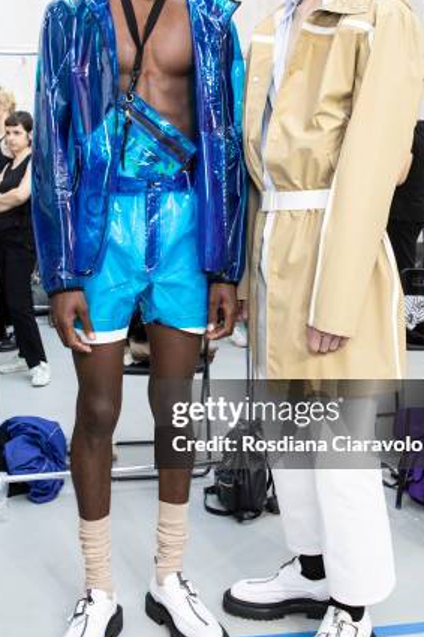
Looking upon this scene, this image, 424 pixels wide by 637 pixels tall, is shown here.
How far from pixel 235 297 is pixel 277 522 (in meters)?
1.10

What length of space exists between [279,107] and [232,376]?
10.5 ft

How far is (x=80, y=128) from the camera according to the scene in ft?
6.05

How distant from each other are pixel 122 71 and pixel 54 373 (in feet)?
11.0

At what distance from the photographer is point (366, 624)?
1953 millimetres

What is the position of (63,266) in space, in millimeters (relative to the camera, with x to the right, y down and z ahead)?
(-341, -121, 1852)

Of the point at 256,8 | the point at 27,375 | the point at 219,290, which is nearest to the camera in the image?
the point at 219,290

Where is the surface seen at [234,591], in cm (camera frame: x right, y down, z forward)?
(6, 74, 224)

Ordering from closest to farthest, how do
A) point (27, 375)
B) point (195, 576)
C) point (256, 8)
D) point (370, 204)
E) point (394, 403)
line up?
point (370, 204)
point (195, 576)
point (394, 403)
point (27, 375)
point (256, 8)

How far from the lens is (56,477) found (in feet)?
9.66

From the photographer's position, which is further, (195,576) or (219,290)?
(195,576)

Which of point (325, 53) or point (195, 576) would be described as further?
point (195, 576)

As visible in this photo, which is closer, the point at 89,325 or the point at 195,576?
the point at 89,325

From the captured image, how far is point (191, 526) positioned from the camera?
2790 millimetres

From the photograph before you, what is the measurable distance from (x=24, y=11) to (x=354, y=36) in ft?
20.4

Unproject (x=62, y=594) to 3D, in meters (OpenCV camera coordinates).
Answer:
(-0.43, 0.78, 2.35)

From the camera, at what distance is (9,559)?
257 centimetres

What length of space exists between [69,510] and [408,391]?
1.33 meters

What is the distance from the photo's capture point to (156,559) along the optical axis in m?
2.19

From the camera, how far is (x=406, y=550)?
2563 millimetres

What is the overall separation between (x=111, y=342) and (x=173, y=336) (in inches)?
6.2

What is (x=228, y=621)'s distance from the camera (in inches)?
86.1

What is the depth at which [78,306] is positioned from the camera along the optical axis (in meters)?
1.88
